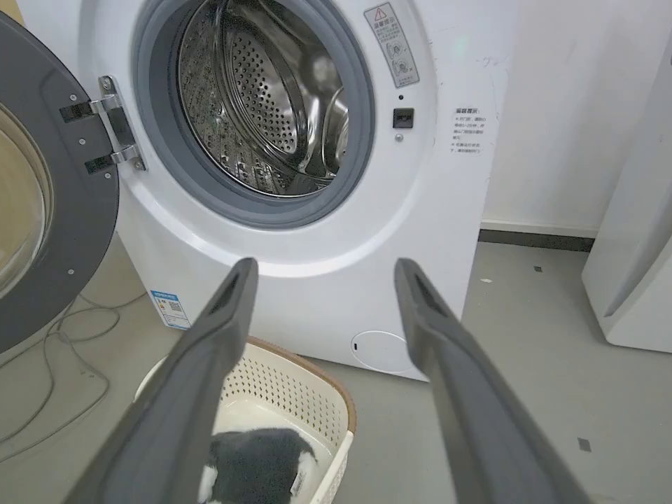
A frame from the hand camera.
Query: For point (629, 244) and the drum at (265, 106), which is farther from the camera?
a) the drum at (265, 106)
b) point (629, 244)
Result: a
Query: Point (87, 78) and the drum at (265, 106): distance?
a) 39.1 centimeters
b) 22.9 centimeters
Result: a
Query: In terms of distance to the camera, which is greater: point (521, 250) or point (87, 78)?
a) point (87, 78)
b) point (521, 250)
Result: b
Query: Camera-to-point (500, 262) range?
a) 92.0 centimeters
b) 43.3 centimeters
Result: a
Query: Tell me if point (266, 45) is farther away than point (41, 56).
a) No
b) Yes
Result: b
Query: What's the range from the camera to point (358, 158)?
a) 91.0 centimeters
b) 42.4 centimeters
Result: b
